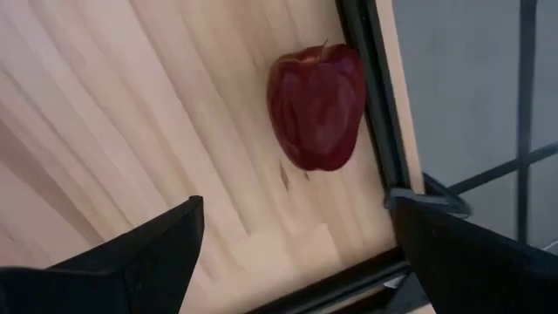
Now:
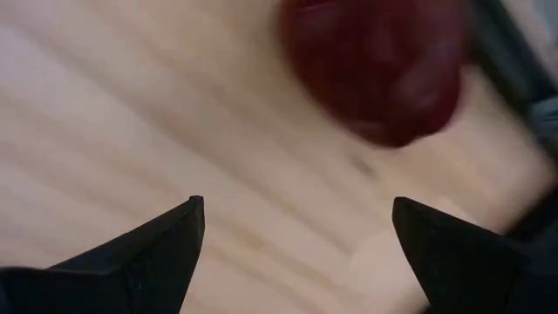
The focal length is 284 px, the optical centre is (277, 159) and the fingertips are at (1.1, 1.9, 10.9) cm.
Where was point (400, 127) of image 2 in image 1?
[309, 157]
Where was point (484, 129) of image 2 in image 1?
[364, 191]
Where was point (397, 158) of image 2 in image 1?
[305, 181]
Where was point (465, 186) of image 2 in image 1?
[340, 222]
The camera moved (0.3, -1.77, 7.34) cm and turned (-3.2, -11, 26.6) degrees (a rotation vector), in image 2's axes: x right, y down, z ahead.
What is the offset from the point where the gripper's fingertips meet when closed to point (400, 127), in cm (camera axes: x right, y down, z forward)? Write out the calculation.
Same point in image 1: (309, 157)
Lens distortion: small
With the camera's turn undone = (309, 157) rotated by (3.2, 11, -26.6) degrees = (356, 114)
Disparity in x = 356 - 400 = -44 px
Pixels from centre = 356 - 277 = 79 px
Depth = (focal length * move right - pixels from centre * move ahead) / disparity = (284 * 0.3 - 79 * 7.34) / (-44) = (85.2 - 579.86) / (-44) = -494.66 / (-44) = 11.2 cm
Right of the camera = (x - centre x) * depth / focal length = (400 - 277) * 11.2 / 284 = 4.9 cm
Down from the camera = (y - centre y) * depth / focal length = (127 - 159) * 11.2 / 284 = -1.3 cm
Offset = (right, down, depth) - fingertips = (4.9, -1.3, 11.2) - (1.1, 1.9, 10.9) = (3.8, -3.2, 0.3) cm
Between the fingers? no
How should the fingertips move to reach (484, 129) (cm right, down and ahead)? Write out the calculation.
Same point in image 1: (364, 191)
Lens distortion: small
With the camera's turn undone = (364, 191) rotated by (3.2, 11, -26.6) degrees = (428, 119)
Disparity in x = 428 - 484 = -56 px
Pixels from centre = 428 - 277 = 151 px
Depth = (focal length * move right - pixels from centre * move ahead) / disparity = (284 * 0.3 - 151 * 7.34) / (-56) = (85.2 - 1108.34) / (-56) = -1023.14 / (-56) = 18.3 cm
Right of the camera: about 13.6 cm
Down from the camera: about -2.0 cm
Offset = (right, down, depth) - fingertips = (13.6, -2.0, 18.3) - (1.1, 1.9, 10.9) = (12.5, -3.9, 7.4) cm
Between the fingers? no
